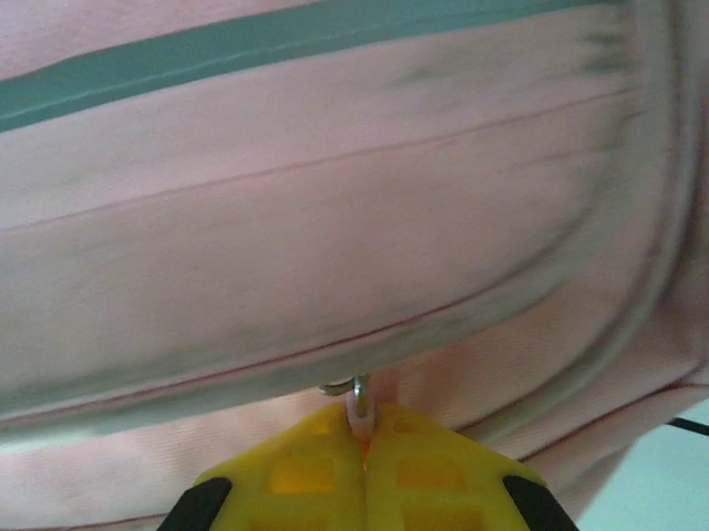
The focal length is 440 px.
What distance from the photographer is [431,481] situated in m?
0.072

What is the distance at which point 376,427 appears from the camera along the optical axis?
81mm

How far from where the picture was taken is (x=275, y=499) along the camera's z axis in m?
0.060

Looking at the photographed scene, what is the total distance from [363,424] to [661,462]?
0.491 ft

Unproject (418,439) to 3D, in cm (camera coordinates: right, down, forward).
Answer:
(1.1, 2.9, 7.4)

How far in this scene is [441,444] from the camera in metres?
0.073

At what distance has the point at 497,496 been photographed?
58mm

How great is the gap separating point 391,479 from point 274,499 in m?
0.018

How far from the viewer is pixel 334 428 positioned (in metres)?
0.081

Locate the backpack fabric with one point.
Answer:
(332, 199)

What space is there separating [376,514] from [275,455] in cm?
2.2

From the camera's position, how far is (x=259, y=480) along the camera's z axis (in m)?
0.065

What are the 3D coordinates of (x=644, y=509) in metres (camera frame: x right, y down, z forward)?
(0.112, 0.092, 0.167)

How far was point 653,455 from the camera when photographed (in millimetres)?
166
